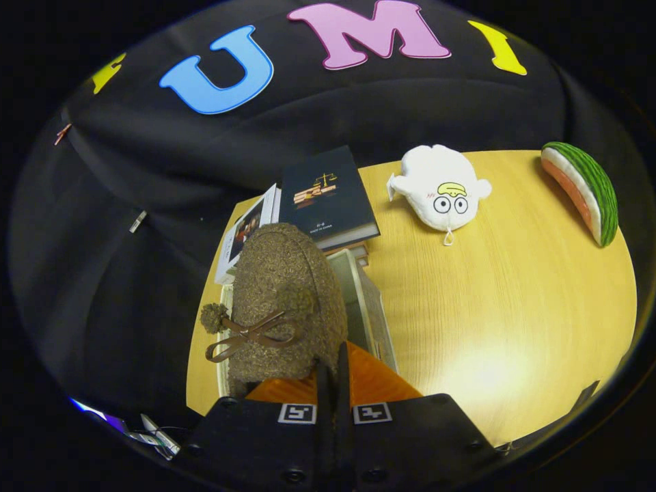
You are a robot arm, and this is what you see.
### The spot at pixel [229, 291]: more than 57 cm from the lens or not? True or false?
false

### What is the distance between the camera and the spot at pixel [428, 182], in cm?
34.8 cm

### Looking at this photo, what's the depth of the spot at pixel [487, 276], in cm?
31.1 cm

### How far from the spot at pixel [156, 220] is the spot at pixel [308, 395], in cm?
99.5 cm

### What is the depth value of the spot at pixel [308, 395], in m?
0.077 m

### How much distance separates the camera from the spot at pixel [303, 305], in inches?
4.6 in

